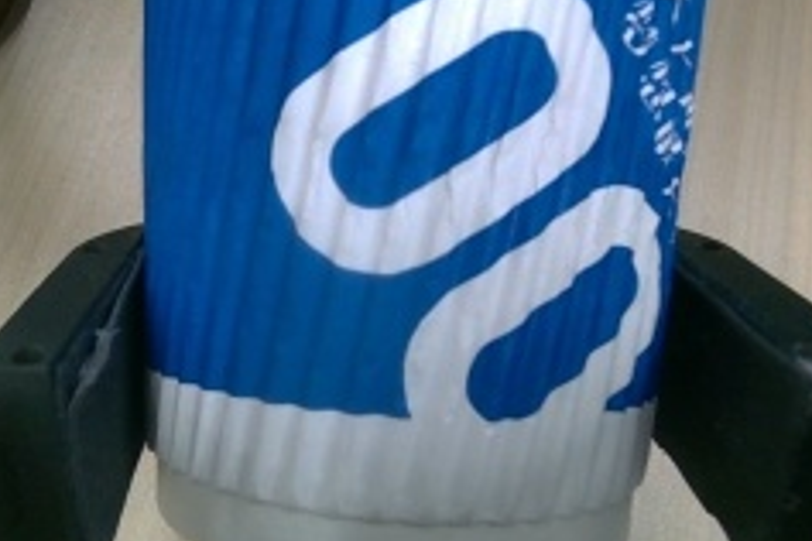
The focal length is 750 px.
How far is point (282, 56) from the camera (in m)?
0.061
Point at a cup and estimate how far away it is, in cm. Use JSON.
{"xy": [402, 159], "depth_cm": 6.0}
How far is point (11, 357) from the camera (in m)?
0.064
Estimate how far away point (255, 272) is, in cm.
6.5
